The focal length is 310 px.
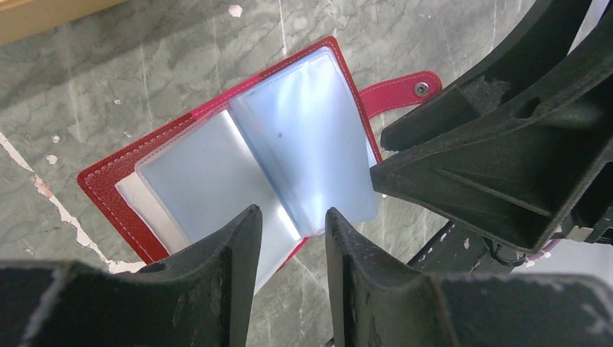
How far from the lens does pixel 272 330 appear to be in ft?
0.666

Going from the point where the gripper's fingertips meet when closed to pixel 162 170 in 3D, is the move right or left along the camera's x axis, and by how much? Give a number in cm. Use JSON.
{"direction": "left", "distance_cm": 6.1}

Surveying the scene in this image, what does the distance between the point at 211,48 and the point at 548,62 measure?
160 mm

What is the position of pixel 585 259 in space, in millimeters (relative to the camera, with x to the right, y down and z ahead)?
(453, 136, 499)

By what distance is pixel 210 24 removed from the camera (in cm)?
15.8

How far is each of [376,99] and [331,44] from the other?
0.049m

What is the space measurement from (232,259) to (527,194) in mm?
119

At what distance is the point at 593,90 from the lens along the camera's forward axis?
0.098 meters

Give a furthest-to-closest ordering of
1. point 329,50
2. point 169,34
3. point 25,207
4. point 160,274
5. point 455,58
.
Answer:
point 455,58
point 329,50
point 169,34
point 25,207
point 160,274

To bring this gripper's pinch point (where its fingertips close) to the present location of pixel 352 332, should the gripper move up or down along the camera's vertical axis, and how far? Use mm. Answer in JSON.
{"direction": "down", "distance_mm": 17}

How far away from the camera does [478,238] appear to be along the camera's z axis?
322 mm

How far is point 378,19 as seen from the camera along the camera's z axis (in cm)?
21.6

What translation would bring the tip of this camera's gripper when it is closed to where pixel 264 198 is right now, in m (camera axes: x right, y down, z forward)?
(-0.017, -0.004, 0.028)

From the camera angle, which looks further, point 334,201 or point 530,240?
point 334,201

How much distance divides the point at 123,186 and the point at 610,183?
8.34 inches

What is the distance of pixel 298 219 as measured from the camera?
0.628ft

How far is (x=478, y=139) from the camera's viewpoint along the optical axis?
4.80 inches

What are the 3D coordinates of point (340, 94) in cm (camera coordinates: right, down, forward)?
(2.1, -5.0, 19.2)

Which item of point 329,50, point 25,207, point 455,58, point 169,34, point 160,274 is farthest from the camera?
point 455,58

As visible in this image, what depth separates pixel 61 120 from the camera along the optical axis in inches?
5.17

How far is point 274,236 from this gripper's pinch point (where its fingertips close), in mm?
43

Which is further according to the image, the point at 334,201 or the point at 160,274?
the point at 334,201

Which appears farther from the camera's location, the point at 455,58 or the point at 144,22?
the point at 455,58

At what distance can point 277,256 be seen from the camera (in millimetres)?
190

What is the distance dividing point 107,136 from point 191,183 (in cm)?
4.2

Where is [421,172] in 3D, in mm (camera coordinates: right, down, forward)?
(54, -1, 145)

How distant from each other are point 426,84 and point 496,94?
1.95 inches
